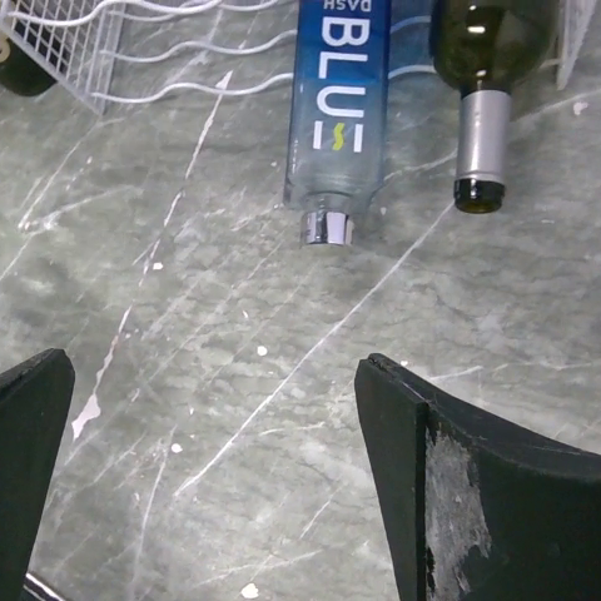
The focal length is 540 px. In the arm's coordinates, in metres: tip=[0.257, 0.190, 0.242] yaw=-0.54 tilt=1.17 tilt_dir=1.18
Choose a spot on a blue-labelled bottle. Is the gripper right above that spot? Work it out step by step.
Blue-labelled bottle: at (336, 153)
Going straight down, the gripper lands at: (343, 415)
Gap right in the image: about 0.014 m
Gap up in the image: about 0.152 m
Image right, in the arm's axes = (cos(yaw), sin(yaw)) = (cos(-0.54), sin(-0.54)) = (0.858, -0.514)
Image up, in the arm's axes = (-sin(yaw), cos(yaw)) = (0.514, 0.858)
Move = gap right * image right + gap up * image up = 0.014 * (0.858, -0.514) + 0.152 * (0.514, 0.858) = (0.090, 0.123) m
Goal = tip + move = (0.257, 0.190) + (0.090, 0.123) = (0.347, 0.313) m
Length of the move = sqrt(0.090^2 + 0.123^2) = 0.152 m
Lined up (within 0.02 m)? 0.152 >= 0.02, so no
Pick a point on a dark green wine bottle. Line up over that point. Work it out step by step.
Dark green wine bottle: at (491, 34)
Going straight down, the gripper lands at: (343, 415)
Gap right in the image: about 0.110 m
Gap up in the image: about 0.216 m
Image right, in the arm's axes = (cos(yaw), sin(yaw)) = (cos(-0.54), sin(-0.54)) = (0.858, -0.514)
Image up, in the arm's axes = (-sin(yaw), cos(yaw)) = (0.514, 0.858)
Move = gap right * image right + gap up * image up = 0.110 * (0.858, -0.514) + 0.216 * (0.514, 0.858) = (0.205, 0.129) m
Goal = tip + move = (0.257, 0.190) + (0.205, 0.129) = (0.462, 0.319) m
Length of the move = sqrt(0.205^2 + 0.129^2) = 0.242 m
Lined up to begin with (within 0.02 m)? 0.242 >= 0.02, so no
